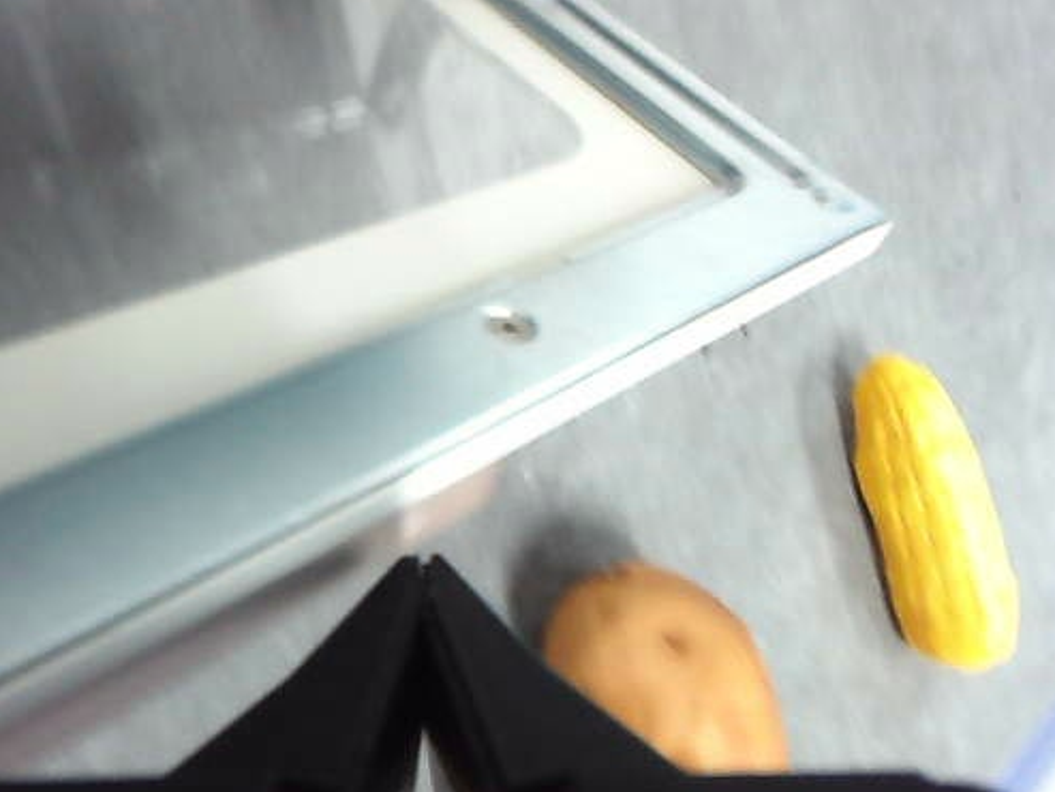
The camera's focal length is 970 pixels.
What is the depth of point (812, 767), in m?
0.377
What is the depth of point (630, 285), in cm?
14.4
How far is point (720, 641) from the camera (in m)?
0.273
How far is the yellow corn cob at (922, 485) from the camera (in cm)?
39.5
